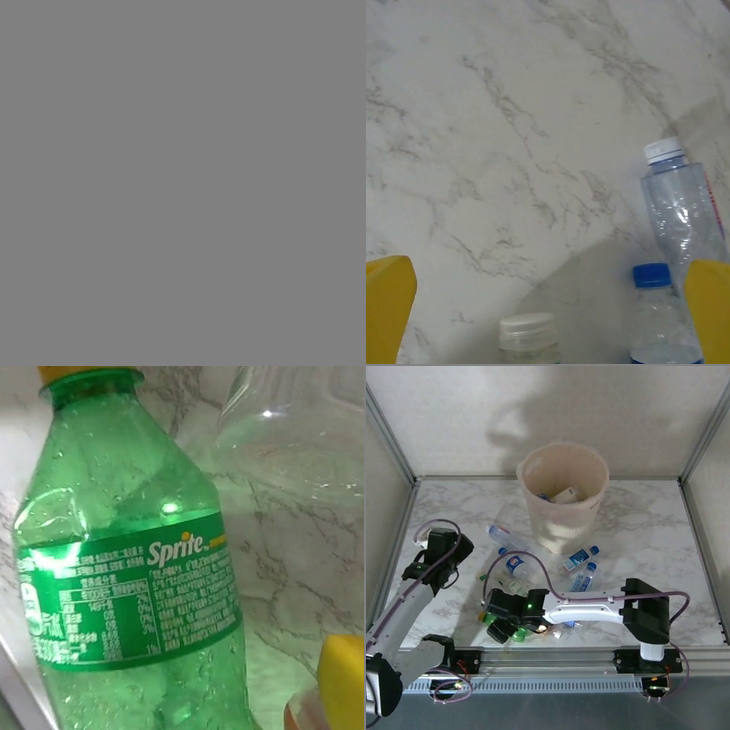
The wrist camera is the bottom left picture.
**Question:** How far past the fingertips, in the pointing direction, is the green Sprite bottle at <123, 593>? (Unit: cm) Leave out the unit.
**Answer:** 1.4

**Question:** Based on the wrist camera, what up or down move of the end effector aligns it with the green Sprite bottle at <123, 593>? (Unit: cm)
**Answer:** up by 0.5

**Question:** Left/right offset of the green Sprite bottle at <123, 593> with respect to the end effector? (Unit: cm)
**Answer:** left by 0.3

